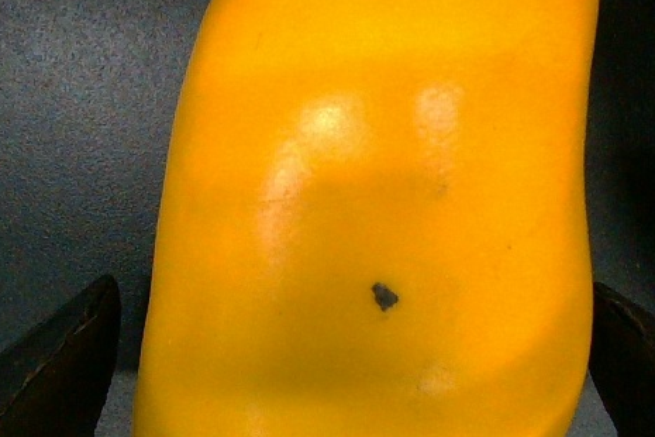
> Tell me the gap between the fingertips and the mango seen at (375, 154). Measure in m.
0.044 meters.
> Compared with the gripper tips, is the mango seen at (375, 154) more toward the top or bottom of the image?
Top.
